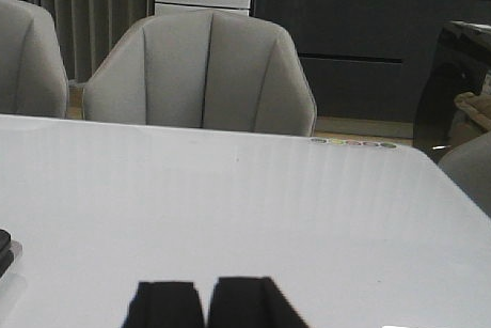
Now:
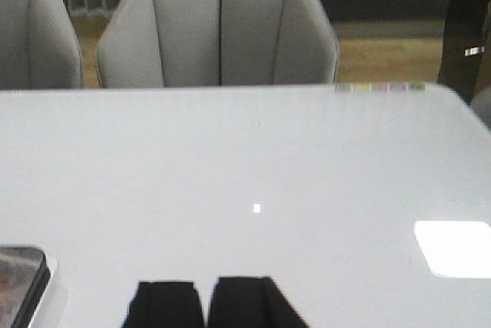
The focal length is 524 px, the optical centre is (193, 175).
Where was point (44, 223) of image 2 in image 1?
[11, 221]
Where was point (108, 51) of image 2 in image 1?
[96, 92]
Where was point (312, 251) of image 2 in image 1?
[282, 267]
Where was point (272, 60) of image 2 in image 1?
[253, 118]
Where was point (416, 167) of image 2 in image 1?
[387, 207]
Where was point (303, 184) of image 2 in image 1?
[277, 211]
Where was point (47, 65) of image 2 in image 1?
[33, 99]
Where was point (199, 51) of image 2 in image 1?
[183, 103]
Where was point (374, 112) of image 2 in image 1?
[348, 161]
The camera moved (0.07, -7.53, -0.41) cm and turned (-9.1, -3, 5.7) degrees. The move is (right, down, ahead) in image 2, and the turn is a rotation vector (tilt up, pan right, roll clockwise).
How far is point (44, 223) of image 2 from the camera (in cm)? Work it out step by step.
In image 1: (11, 221)
Lens distortion: small
Without the rotation = (11, 221) rotated by (9.1, 3, -5.7) degrees = (43, 154)
Disparity in y = 154 - 223 = -69 px
Pixels from centre = 154 - 175 = -21 px
Depth = (focal length * move down - pixels from centre * move ahead) / disparity = (524 * (-7.53) - (-21) * (-0.41)) / (-69) = (-3945.72 - 8.61) / (-69) = -3954.33 / (-69) = 57.3 cm
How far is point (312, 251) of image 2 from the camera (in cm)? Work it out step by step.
In image 1: (282, 267)
Lens distortion: small
Without the rotation = (282, 267) rotated by (9.1, 3, -5.7) degrees = (314, 173)
Disparity in y = 173 - 251 = -78 px
Pixels from centre = 173 - 175 = -2 px
Depth = (focal length * move down - pixels from centre * move ahead) / disparity = (524 * (-7.53) - (-2) * (-0.41)) / (-78) = (-3945.72 - 0.82) / (-78) = -3946.54 / (-78) = 50.6 cm
